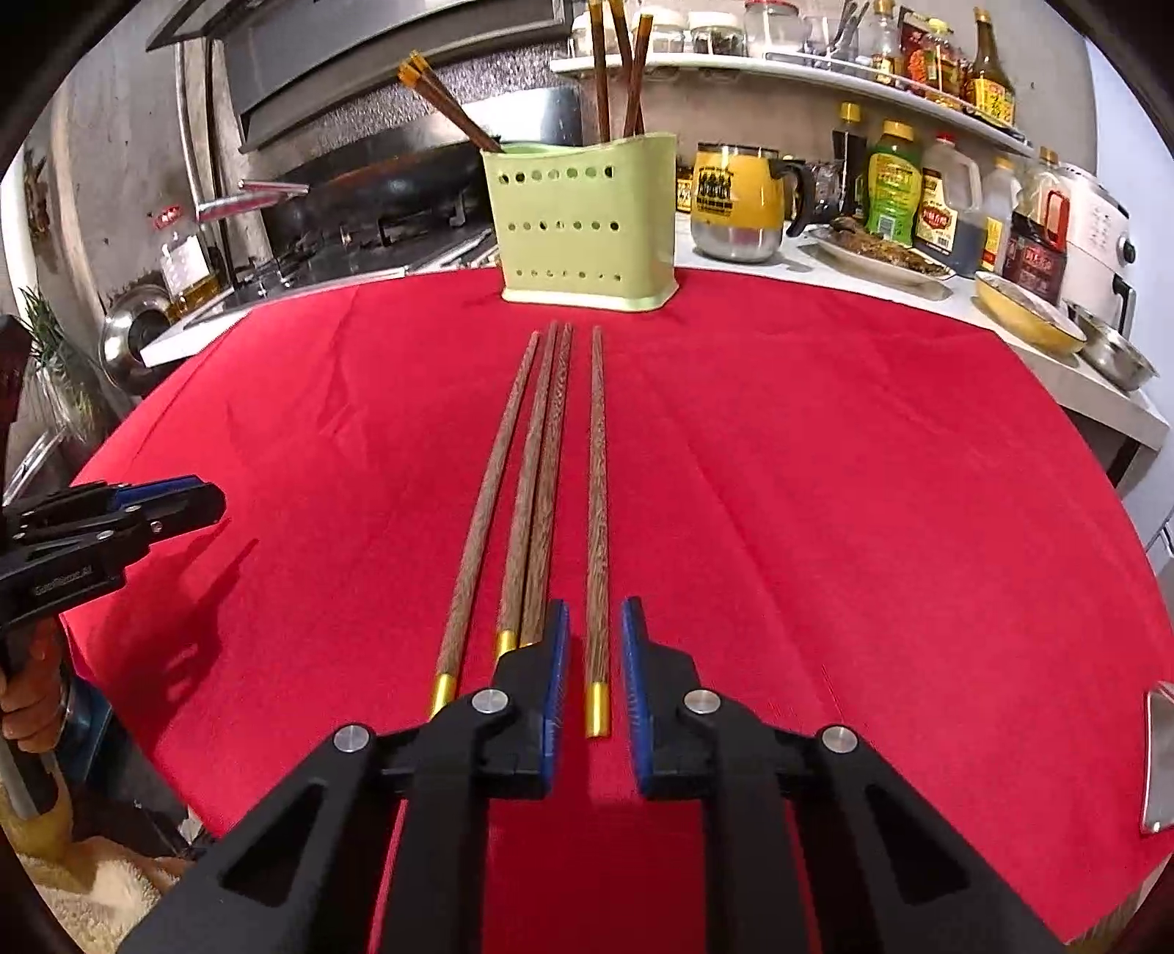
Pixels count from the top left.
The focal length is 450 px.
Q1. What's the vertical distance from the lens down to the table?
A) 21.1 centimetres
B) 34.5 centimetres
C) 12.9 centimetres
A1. C

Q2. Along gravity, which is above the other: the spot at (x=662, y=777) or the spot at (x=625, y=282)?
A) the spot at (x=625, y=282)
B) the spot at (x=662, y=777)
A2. B

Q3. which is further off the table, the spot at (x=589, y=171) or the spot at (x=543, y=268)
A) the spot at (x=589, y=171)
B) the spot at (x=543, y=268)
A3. A

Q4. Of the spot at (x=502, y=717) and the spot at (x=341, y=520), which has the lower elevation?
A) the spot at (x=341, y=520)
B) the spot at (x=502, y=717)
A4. A

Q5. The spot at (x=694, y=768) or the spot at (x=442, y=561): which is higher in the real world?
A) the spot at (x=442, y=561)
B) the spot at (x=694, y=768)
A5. B

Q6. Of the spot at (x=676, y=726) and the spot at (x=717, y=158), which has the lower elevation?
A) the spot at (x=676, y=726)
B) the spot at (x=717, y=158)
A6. A

